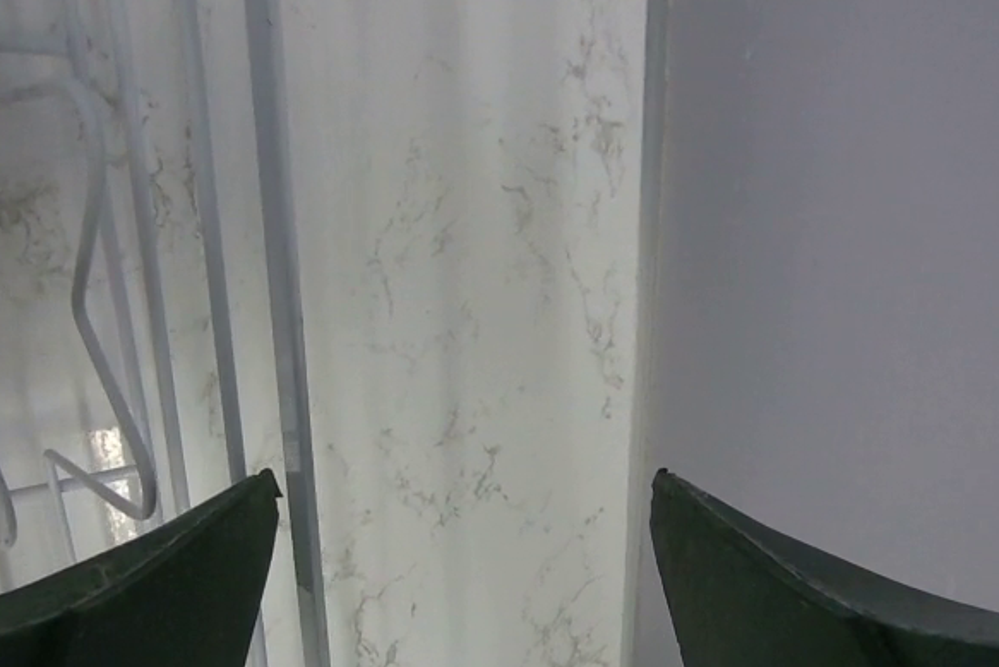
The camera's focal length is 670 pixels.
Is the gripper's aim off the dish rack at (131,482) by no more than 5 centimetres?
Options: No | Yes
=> No
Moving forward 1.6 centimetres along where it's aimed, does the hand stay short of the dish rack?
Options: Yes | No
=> Yes
